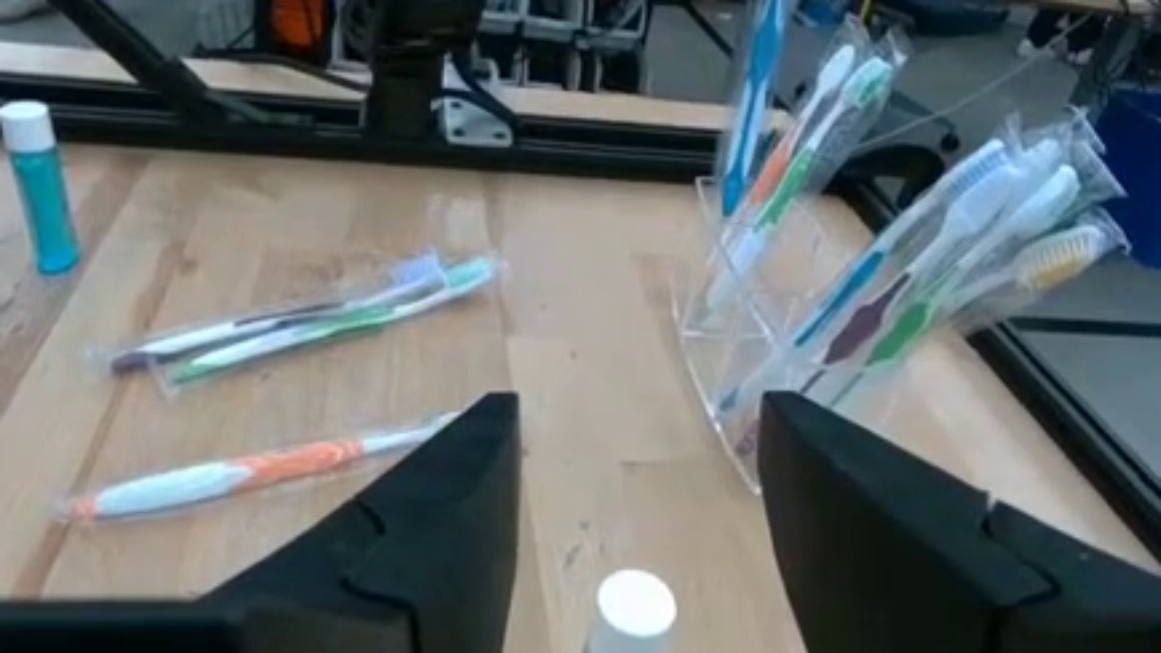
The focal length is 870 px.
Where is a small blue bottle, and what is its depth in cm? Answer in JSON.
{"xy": [25, 116], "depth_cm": 43.7}
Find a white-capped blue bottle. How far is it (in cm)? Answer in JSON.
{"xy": [638, 603], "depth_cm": 24.1}
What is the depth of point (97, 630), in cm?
3.5
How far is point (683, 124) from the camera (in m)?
0.768
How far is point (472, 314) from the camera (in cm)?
50.1
